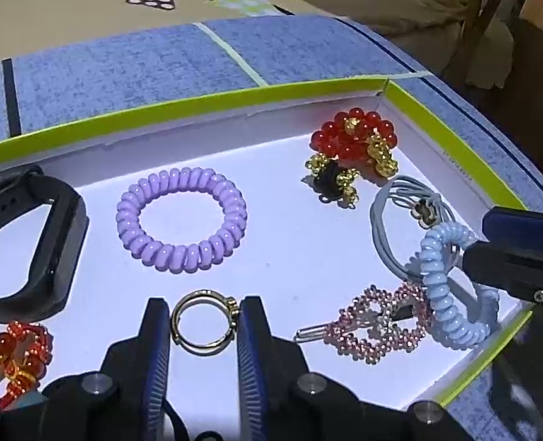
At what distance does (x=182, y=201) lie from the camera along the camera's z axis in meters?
0.17

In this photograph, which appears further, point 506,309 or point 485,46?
point 485,46

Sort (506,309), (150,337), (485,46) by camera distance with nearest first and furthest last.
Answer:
(150,337), (506,309), (485,46)

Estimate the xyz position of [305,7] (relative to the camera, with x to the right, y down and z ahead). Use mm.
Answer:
(69, -349, 575)

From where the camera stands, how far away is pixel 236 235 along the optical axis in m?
0.16

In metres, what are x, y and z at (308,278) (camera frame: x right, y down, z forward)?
(0.015, 0.023, 0.155)

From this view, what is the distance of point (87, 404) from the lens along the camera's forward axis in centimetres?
6.4

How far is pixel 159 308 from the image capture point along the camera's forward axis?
10.8cm

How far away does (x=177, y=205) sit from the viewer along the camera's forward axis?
16.4 centimetres

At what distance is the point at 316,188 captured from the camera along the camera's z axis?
7.42 inches

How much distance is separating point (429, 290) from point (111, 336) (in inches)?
4.73

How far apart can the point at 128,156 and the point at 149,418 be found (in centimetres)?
12.3

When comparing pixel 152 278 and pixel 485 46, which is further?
pixel 485 46

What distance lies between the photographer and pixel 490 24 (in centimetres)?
82.0

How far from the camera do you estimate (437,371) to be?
0.454 feet

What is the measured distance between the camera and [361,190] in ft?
0.64

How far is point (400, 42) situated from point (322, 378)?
64.6cm

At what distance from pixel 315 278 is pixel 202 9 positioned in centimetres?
48.6

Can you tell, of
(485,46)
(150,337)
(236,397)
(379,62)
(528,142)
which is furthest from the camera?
(528,142)

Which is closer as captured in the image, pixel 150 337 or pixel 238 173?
pixel 150 337

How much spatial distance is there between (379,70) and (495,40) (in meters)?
0.81

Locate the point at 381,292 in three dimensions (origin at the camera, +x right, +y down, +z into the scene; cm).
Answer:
(4.5, 2.9, 15.2)
